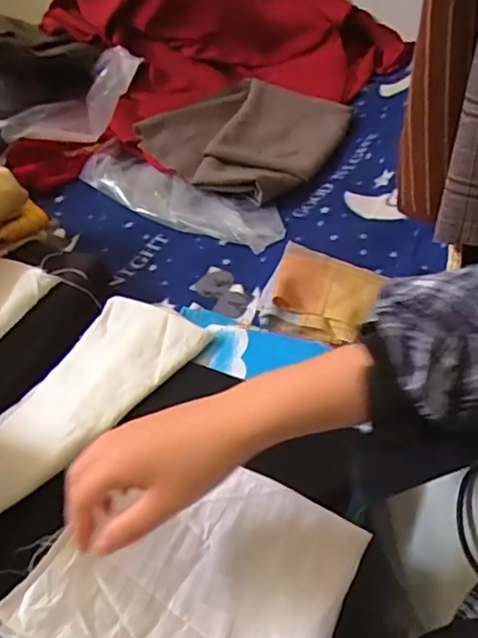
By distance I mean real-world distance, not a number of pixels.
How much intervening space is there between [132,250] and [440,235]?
0.381 metres

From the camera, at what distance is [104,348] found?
1.949 feet

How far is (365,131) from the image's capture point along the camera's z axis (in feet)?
3.113

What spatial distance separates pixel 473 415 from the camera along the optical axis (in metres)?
0.318

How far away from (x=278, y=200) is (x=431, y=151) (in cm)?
25.0

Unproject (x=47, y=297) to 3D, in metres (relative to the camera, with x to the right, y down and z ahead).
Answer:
(-0.207, -0.023, 0.627)

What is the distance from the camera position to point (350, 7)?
1096mm

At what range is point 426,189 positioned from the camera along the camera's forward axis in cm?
63.8

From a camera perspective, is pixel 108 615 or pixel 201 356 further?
pixel 201 356

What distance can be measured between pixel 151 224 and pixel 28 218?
16.3cm

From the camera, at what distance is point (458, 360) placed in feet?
1.012

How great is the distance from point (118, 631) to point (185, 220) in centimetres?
54.8

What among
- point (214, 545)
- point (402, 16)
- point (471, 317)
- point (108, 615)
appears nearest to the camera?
point (471, 317)

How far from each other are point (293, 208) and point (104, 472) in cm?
56.3

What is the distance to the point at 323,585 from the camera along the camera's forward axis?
15.88 inches

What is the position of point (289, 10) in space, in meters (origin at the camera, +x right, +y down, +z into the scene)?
(0.091, -0.557, 1.078)

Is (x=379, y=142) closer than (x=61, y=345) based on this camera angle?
No

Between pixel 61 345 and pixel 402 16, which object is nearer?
pixel 61 345

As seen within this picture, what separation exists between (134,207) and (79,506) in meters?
0.555

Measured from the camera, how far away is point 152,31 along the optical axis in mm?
1048

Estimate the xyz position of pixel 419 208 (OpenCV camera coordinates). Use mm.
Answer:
(202, -123, 660)

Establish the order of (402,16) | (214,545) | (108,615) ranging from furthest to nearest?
(402,16) → (214,545) → (108,615)

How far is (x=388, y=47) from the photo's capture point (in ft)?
3.652
